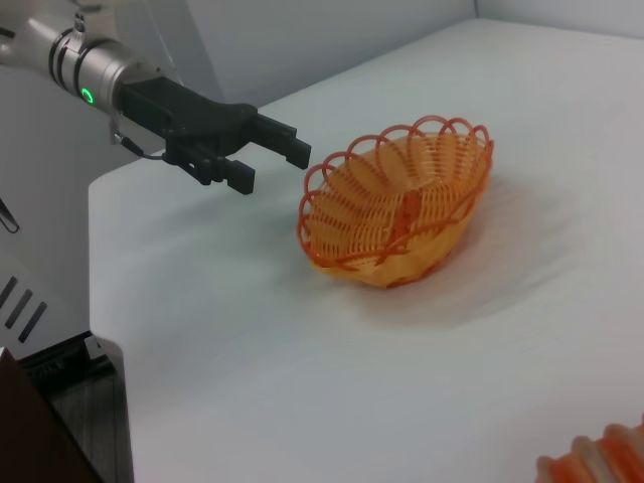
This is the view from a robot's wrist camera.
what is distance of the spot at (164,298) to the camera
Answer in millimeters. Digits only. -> 477
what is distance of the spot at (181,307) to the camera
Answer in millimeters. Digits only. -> 458
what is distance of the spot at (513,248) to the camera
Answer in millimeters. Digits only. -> 392
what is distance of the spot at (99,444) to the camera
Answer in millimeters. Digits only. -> 1274
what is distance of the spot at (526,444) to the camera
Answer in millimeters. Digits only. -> 271
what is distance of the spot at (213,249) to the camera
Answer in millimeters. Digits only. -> 522
